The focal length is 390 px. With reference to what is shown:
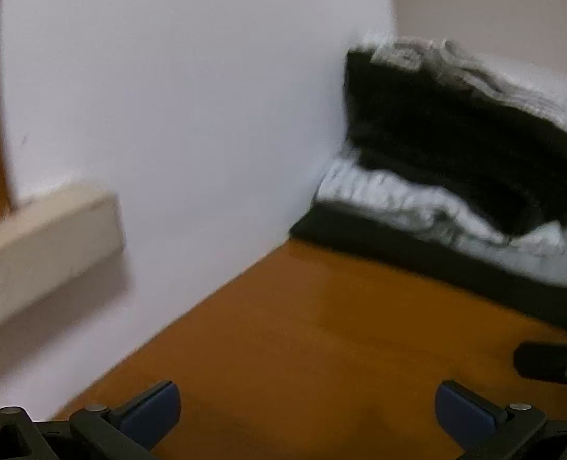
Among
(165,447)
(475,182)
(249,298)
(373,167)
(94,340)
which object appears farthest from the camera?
(373,167)

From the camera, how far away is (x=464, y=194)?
0.327 metres

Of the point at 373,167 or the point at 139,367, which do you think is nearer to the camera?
the point at 139,367

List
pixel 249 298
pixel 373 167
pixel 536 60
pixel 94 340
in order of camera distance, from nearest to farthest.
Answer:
pixel 94 340 < pixel 249 298 < pixel 373 167 < pixel 536 60

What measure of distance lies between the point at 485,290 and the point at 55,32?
13.19 inches

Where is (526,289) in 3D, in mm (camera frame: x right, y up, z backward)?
(190, -42, -264)

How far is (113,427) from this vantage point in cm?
8.2

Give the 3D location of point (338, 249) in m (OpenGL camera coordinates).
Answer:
(0.047, -0.017, -0.340)

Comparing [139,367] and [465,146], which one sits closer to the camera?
[139,367]

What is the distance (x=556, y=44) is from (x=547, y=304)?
43.7 centimetres

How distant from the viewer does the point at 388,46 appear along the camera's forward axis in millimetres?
356

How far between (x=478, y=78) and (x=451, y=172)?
0.321 feet

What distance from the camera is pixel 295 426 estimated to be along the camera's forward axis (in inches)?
6.69

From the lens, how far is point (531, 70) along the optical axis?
0.470 metres

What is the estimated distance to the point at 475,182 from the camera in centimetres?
31.9

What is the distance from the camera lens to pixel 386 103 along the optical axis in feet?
1.221

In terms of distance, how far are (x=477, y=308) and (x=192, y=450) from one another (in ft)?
0.715

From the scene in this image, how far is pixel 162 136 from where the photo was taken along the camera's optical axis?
0.258 m

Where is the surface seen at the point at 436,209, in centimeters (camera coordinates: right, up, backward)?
(13.5, 2.1, -33.4)

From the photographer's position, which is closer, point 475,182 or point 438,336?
point 438,336

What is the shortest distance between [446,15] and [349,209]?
39.6 cm

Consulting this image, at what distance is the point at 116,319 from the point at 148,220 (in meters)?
0.071

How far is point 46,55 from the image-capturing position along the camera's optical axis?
169 millimetres
